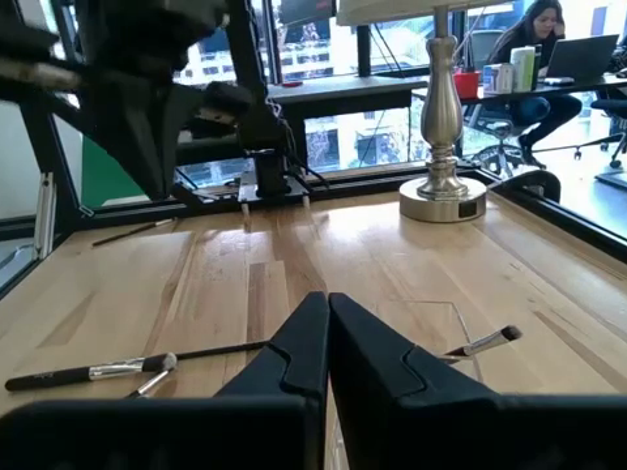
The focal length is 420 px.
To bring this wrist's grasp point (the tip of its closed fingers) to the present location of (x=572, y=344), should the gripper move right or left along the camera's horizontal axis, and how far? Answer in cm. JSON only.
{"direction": "right", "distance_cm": 20.9}

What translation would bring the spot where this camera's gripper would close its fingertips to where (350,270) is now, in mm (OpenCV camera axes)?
(39, 24, 401)

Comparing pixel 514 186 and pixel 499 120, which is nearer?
pixel 514 186

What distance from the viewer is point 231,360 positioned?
37.1 centimetres

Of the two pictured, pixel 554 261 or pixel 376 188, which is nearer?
pixel 554 261

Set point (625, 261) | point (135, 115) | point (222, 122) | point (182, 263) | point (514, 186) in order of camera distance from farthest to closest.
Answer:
point (514, 186), point (182, 263), point (625, 261), point (222, 122), point (135, 115)

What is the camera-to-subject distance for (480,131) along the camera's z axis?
3.36 meters

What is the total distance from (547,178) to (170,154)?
1.957 feet

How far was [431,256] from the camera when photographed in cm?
52.7

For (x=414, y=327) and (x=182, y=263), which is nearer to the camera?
(x=414, y=327)

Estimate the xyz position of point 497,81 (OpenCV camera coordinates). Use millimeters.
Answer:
(1072, -901, 2535)

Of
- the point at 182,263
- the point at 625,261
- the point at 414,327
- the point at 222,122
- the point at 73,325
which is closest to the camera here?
the point at 222,122

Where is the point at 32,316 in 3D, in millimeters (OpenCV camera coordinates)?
(-323, 94, 467)

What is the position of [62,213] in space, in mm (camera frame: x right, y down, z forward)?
(-433, -37, 706)

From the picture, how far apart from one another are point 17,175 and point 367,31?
9.385 ft

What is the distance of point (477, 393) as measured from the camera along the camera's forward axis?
0.201 feet

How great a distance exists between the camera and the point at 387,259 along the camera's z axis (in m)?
0.53

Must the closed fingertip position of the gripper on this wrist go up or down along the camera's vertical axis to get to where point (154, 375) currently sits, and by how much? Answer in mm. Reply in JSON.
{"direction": "down", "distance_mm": 103}

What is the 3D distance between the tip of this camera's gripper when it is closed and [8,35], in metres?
0.23

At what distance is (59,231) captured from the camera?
71.3 centimetres

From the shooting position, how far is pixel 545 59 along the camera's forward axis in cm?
285.2

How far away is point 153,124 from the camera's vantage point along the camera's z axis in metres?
0.29

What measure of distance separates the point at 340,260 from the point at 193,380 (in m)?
0.25

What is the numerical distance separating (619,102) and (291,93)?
3.40 metres

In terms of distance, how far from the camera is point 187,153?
1106 millimetres

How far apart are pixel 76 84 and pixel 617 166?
14.174ft

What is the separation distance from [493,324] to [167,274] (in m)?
0.38
